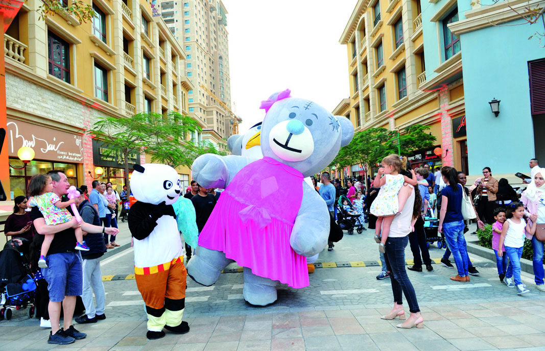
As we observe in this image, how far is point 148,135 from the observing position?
56.3 ft

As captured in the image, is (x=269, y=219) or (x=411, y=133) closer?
(x=269, y=219)

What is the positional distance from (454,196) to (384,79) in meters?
22.8

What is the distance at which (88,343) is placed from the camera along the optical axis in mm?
3705

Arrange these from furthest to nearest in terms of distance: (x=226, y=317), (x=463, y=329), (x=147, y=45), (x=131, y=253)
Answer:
(x=147, y=45) → (x=131, y=253) → (x=226, y=317) → (x=463, y=329)

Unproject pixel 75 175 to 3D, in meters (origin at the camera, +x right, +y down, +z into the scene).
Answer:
(-9.75, 0.01, 17.16)

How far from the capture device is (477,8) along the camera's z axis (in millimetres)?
12578

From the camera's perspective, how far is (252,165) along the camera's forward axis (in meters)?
4.71

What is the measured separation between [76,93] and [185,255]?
12337mm

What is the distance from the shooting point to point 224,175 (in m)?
4.96

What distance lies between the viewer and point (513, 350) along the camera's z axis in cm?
307

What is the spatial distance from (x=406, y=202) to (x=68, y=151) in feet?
54.3

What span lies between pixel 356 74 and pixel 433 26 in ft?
57.8

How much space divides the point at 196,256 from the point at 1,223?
175 inches

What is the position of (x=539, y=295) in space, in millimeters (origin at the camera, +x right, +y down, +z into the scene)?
(3557, 1598, 4617)

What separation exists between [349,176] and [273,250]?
131ft

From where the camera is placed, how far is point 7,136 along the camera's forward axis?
11.7 metres

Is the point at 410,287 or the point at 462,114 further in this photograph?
the point at 462,114

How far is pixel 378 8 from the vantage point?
28094 millimetres

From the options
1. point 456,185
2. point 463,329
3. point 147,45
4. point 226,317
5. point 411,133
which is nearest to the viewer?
point 463,329

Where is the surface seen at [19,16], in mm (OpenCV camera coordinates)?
(-9930, -6249, 13594)

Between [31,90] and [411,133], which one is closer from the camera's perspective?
[31,90]

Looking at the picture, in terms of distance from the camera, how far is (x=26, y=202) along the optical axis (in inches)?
233
